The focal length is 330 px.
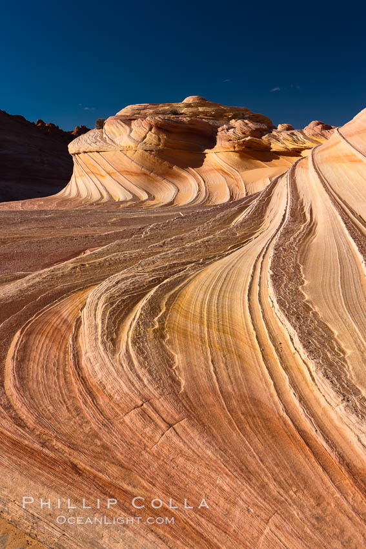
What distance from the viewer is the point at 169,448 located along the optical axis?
216 cm

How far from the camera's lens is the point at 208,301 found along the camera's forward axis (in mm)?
3809

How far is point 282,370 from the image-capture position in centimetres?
275

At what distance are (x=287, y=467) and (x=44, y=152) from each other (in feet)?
125

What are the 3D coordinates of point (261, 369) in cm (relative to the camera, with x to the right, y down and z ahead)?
(65, 80, 278)

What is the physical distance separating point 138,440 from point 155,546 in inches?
22.9

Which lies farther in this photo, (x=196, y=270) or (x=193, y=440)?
(x=196, y=270)

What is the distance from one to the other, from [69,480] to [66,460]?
130mm

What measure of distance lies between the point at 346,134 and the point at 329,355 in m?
10.9

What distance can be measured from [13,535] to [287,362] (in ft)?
7.16

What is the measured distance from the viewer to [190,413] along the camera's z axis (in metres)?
2.38

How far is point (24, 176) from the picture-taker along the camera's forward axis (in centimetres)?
2933

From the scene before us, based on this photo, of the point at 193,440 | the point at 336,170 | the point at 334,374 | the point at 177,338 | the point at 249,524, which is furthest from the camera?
the point at 336,170

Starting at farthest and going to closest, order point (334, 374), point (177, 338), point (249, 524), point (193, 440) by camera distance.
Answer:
point (177, 338) → point (334, 374) → point (193, 440) → point (249, 524)

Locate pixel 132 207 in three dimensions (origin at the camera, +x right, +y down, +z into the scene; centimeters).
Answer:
(-179, -234, 1162)

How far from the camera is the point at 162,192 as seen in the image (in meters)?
13.9

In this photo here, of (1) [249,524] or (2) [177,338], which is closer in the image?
(1) [249,524]

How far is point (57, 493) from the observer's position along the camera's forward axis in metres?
1.97

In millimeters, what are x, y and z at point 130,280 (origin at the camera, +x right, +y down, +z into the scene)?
(-676, 78, 4238)

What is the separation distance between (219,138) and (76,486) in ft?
56.8

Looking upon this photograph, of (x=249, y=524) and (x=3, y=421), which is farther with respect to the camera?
(x=3, y=421)

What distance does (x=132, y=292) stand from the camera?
391cm

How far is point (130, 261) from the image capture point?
5.29 meters
